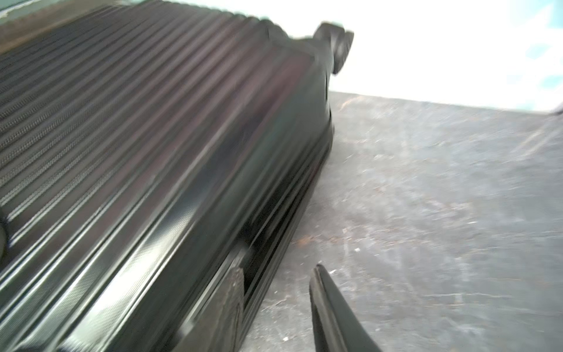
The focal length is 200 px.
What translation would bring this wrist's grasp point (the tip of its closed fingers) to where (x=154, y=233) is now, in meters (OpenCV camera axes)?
(-0.063, -0.021, 0.005)

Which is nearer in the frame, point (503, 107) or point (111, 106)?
point (111, 106)

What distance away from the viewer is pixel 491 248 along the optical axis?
27.2 centimetres

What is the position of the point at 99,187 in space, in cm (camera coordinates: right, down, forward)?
(-10.2, 0.8, 11.3)

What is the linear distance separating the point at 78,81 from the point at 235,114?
13.5cm

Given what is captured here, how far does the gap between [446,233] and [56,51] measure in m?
0.503

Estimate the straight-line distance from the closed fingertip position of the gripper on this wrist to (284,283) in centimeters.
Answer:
19.9

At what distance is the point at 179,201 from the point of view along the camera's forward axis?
109 mm

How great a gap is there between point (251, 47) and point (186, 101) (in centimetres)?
7.9

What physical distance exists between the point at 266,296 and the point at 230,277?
8.41 inches

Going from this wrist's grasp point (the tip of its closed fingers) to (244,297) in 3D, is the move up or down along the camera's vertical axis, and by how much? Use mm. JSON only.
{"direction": "down", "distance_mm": 45}

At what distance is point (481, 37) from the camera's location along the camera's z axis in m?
0.381

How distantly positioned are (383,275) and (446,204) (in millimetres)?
158

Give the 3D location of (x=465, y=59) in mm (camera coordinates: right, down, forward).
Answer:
(394, -216, 410)

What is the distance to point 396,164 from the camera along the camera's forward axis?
368 mm

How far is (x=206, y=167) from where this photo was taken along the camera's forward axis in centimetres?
11.9

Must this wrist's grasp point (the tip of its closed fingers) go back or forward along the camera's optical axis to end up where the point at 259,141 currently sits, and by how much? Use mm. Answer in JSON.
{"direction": "forward", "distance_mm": 37}

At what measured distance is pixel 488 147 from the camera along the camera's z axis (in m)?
0.368

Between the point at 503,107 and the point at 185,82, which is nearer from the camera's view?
the point at 185,82

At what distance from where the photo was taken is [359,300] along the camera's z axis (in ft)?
0.828

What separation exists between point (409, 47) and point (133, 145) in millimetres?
542

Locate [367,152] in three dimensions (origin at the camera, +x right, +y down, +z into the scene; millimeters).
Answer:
(179, -36, 390)

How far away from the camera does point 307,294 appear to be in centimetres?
26.1

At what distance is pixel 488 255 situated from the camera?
268 mm

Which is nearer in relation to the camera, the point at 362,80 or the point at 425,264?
the point at 425,264

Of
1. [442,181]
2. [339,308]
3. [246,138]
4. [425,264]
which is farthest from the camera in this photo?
[442,181]

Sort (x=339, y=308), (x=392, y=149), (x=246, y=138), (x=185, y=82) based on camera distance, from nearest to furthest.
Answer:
(x=339, y=308), (x=246, y=138), (x=185, y=82), (x=392, y=149)
